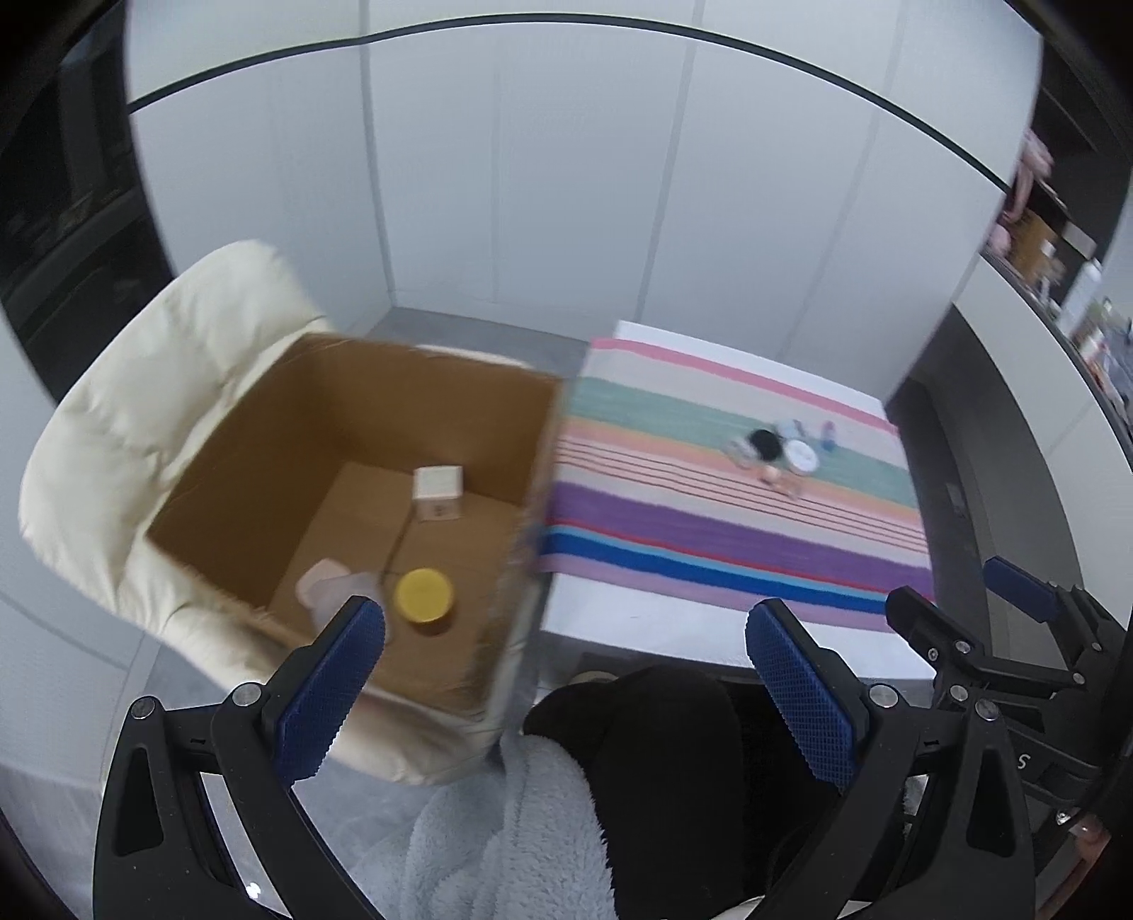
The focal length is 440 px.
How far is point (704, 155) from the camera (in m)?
0.805
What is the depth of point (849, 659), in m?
0.405
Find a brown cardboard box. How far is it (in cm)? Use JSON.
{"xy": [304, 474], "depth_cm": 46.0}
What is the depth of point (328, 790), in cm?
60.0
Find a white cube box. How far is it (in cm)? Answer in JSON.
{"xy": [438, 487], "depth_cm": 48.0}
